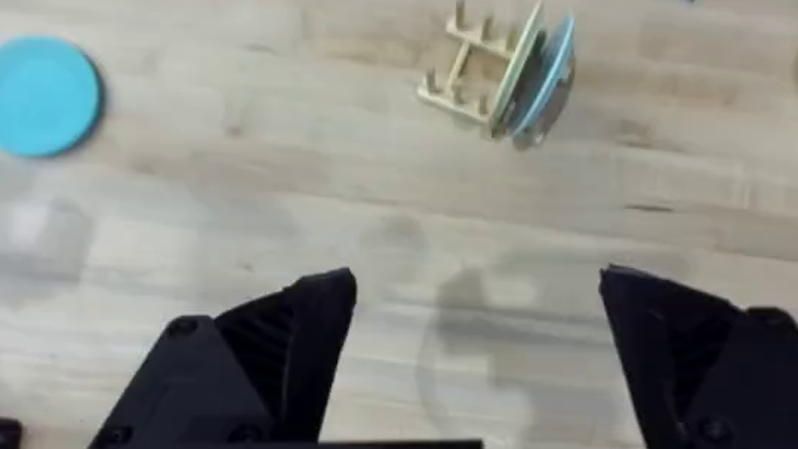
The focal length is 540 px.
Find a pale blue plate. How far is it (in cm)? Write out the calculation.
Location: (45, 73)
Opposite edges: (47, 39), (47, 154)
Apparent size = 154 - 39 = 115 px
Physical size ≈ 11.1 cm
Distance = focal length × physical size / apparent size = 540 × 11.1 / 115 = 52.1 cm
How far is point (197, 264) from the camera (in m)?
0.509
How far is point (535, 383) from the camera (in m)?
0.513
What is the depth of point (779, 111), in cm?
53.6
